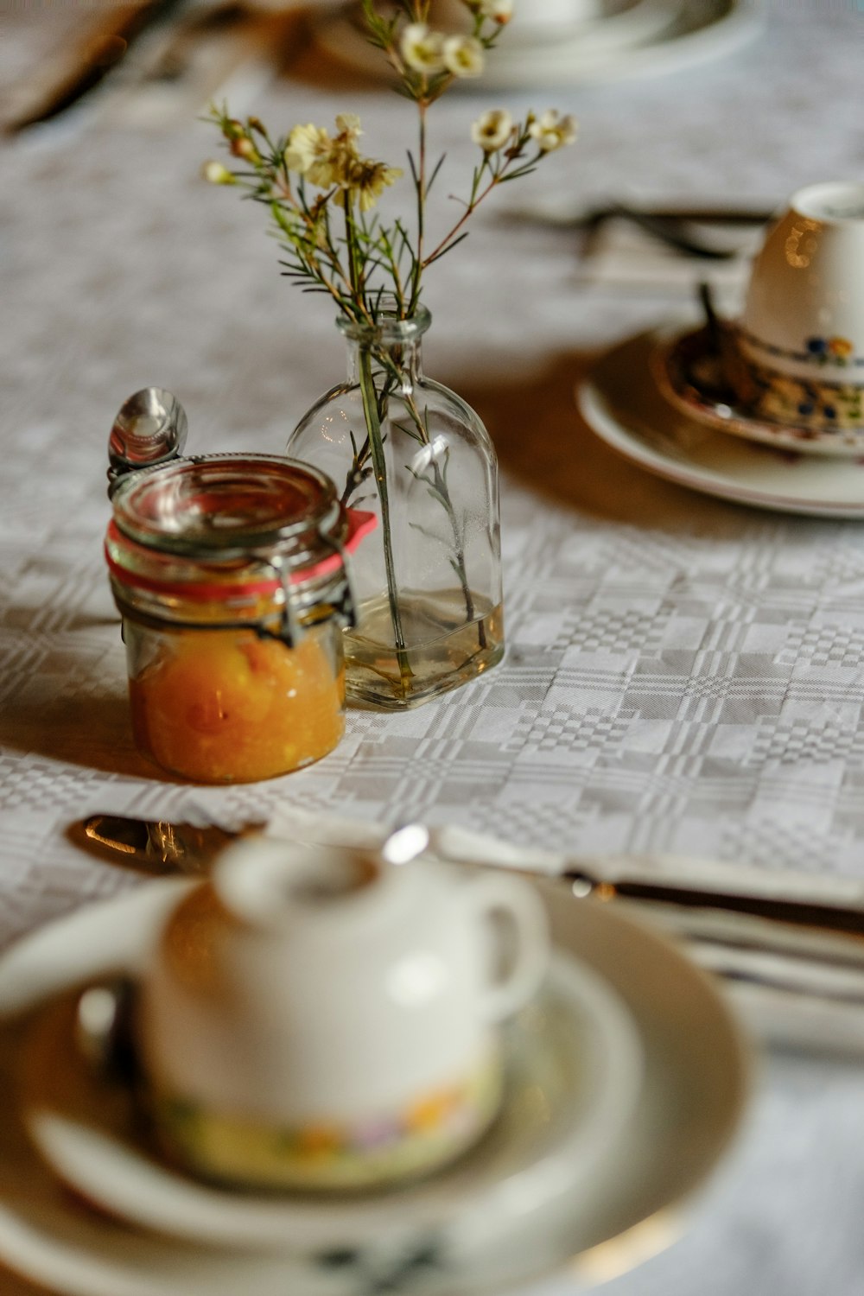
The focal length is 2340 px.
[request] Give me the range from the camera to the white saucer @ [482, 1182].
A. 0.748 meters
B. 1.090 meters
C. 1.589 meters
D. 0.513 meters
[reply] D
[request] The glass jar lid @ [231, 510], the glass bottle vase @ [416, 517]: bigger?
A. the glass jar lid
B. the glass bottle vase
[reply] B
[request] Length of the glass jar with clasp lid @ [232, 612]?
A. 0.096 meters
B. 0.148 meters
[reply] A
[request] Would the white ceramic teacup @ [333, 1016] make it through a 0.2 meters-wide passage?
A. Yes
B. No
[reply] A
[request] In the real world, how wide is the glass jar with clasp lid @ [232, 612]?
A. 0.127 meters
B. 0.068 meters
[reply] B
